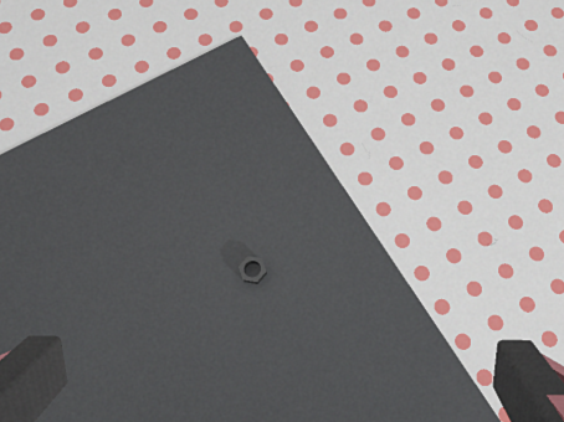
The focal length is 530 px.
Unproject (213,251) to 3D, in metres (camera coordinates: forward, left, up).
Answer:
(0.215, 0.028, -0.016)

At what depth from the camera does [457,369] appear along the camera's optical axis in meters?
0.20

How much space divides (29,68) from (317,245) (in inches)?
5.93

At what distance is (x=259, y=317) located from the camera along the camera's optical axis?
20.6cm

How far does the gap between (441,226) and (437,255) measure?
1.3 centimetres

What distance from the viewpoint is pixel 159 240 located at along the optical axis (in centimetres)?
21.7

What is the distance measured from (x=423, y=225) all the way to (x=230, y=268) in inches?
3.20

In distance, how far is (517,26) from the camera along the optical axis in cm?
24.6

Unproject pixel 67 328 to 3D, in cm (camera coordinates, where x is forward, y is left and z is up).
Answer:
(20.7, 8.2, -4.5)

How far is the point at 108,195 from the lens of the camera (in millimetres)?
224

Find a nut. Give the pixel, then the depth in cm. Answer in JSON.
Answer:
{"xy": [246, 263], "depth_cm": 20.9}

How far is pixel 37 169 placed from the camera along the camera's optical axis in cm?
22.9

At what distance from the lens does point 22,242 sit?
219 mm

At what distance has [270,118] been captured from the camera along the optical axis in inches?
9.19
